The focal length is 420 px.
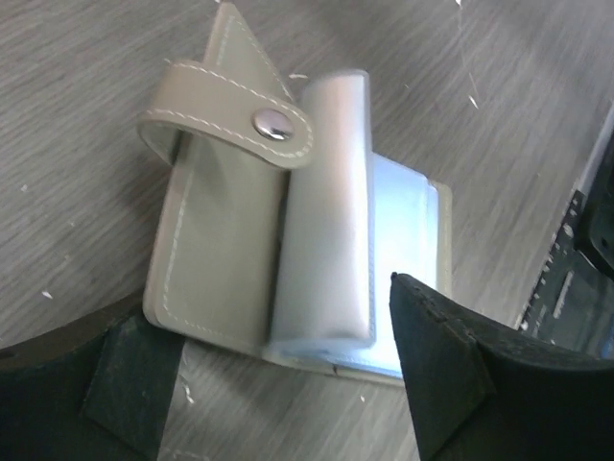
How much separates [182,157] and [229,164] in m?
0.019

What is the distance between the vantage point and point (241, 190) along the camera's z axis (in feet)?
0.428

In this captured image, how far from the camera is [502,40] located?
0.982 ft

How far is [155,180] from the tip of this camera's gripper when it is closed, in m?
0.064

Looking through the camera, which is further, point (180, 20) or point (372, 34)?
point (372, 34)

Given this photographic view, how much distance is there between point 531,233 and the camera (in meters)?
0.253

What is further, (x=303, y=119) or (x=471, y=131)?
(x=471, y=131)

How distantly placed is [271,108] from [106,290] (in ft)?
0.286

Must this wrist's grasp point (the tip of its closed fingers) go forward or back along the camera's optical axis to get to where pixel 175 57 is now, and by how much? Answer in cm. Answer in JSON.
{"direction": "forward", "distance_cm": 2.6}

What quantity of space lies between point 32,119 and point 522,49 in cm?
32.0

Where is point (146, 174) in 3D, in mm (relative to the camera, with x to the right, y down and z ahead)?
(-61, -21, 156)

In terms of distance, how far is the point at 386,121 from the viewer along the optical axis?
223 mm

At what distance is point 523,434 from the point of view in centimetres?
6.3

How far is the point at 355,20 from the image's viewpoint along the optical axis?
23.4 centimetres

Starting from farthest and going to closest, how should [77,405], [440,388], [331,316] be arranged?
[331,316] > [440,388] > [77,405]

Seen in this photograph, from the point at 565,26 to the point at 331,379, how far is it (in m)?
0.362

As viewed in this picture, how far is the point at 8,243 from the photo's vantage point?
0.423 ft

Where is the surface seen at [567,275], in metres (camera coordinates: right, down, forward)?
(0.160, 0.028, 0.258)

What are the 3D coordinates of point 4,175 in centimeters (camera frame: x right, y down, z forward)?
(-10.1, -1.8, 13.4)

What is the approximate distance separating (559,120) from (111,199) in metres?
0.308

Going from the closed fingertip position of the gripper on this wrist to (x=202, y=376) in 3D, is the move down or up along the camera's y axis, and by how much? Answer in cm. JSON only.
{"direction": "down", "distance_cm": 3.3}

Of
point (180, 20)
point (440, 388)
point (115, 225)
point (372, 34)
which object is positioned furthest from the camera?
point (372, 34)

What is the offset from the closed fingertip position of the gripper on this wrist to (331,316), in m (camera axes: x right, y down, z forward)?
(0.013, 0.006, -0.030)

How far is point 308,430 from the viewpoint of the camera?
157 millimetres

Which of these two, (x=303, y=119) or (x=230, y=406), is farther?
(x=230, y=406)

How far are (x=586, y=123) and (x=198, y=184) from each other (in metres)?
0.331

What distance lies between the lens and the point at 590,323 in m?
0.253
